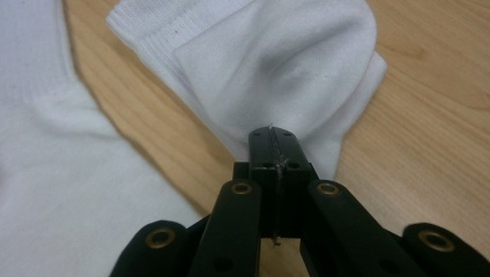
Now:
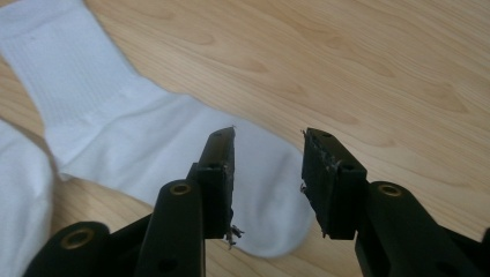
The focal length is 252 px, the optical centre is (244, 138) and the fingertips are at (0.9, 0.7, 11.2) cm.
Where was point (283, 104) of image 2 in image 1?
out of view
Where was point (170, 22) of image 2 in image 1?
[420, 63]
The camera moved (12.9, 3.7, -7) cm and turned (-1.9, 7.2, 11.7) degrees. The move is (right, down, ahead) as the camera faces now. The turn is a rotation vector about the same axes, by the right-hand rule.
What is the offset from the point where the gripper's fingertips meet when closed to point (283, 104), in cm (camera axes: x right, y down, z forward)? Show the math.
Same point in image 1: out of view, so can't triangulate
Estimated depth ≈ 20.1 cm
Right of the camera = (x - centre x) * depth / focal length = (283 - 244) * 20.1 / 252 = 3.1 cm
Down from the camera = (y - centre y) * depth / focal length = (104 - 138) * 20.1 / 252 = -2.7 cm
Offset = (right, down, depth) - fingertips = (3.1, -2.7, 20.1) - (0.9, 0.7, 11.2) = (2.2, -3.4, 8.9) cm
Would the fingertips close on that exact spot? no
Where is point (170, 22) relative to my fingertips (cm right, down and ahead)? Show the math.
Same point in image 1: (420, 63)
Lens distortion: small
With the camera's turn undone = (420, 63) rotated by (1.9, -7.2, -11.7) degrees = (360, 30)
Parallax in x = 360 - 170 = 190 px
Pixels from centre = 360 - 244 = 116 px
Depth = (focal length * move right - pixels from centre * move ahead) / parallax = (252 * 12.9 - 116 * (-7)) / 190 = (3250.8 - (-812)) / 190 = 4062.8 / 190 = 21.4 cm
Right of the camera = (x - centre x) * depth / focal length = (170 - 244) * 21.4 / 252 = -6.3 cm
Down from the camera = (y - centre y) * depth / focal length = (22 - 138) * 21.4 / 252 = -9.9 cm
Offset = (right, down, depth) - fingertips = (-6.3, -9.9, 21.4) - (0.9, 0.7, 11.2) = (-7.2, -10.6, 10.2) cm
Would the fingertips close on that exact spot? no
